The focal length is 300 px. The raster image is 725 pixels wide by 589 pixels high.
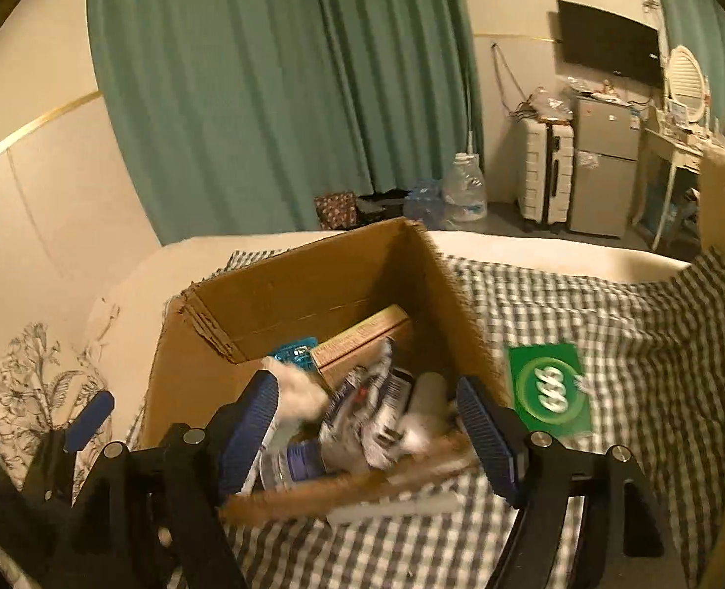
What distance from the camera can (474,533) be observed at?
187mm

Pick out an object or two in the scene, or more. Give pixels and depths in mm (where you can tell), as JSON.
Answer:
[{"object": "checked blanket", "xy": [616, 340], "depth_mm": 263}, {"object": "floral pillow", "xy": [28, 374]}, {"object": "open cardboard box", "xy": [295, 300], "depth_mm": 322}, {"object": "white cloth", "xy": [297, 391]}, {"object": "green packet", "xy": [549, 389], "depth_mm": 202}, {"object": "tan carton", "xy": [364, 337], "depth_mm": 285}]

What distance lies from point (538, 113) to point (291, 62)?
1.348 meters

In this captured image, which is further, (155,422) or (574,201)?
(574,201)

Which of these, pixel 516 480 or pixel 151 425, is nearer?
pixel 516 480

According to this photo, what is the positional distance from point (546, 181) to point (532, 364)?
5.091 ft

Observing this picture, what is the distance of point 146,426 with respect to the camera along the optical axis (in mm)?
177

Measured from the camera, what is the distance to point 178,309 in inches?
10.78

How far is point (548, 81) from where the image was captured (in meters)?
1.190

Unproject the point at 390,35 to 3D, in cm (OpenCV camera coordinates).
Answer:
(14.8, -149.5, 127.0)

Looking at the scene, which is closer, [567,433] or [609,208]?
[567,433]

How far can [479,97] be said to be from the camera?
1.393m

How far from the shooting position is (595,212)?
52.70 inches

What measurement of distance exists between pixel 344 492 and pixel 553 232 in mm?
1793

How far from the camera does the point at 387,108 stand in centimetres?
155.2

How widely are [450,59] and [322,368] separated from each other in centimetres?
180.7

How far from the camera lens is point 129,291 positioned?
591 mm

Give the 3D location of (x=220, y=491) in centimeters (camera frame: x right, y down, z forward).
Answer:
(-3.8, 5.2, 6.1)
